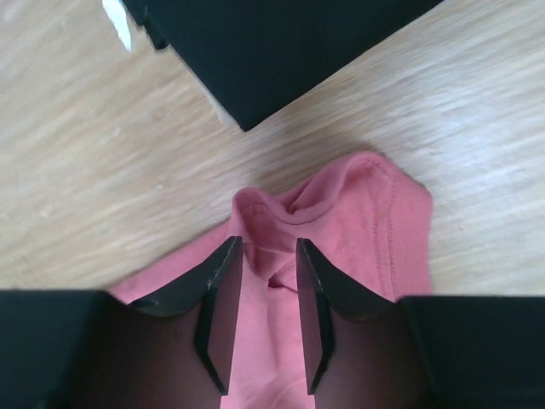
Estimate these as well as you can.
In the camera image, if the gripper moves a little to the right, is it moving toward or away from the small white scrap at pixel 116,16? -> Away from.
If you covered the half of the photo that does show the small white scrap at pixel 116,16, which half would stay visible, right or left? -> Right.
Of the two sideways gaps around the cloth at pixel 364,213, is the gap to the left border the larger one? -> Yes.
